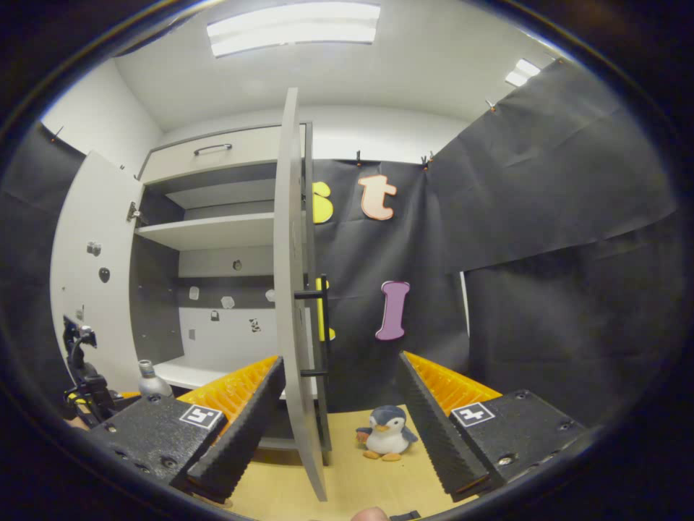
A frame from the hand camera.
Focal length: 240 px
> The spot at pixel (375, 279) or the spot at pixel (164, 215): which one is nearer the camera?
The spot at pixel (164, 215).
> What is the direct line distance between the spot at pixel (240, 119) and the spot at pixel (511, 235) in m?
2.029 m.
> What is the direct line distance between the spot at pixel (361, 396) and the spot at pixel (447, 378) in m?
1.036 m.
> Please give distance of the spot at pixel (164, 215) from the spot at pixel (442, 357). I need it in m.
1.314 m.
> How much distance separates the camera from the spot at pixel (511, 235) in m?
0.653 m.
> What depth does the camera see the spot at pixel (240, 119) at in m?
1.416 m.
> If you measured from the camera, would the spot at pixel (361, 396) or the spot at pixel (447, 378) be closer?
The spot at pixel (447, 378).
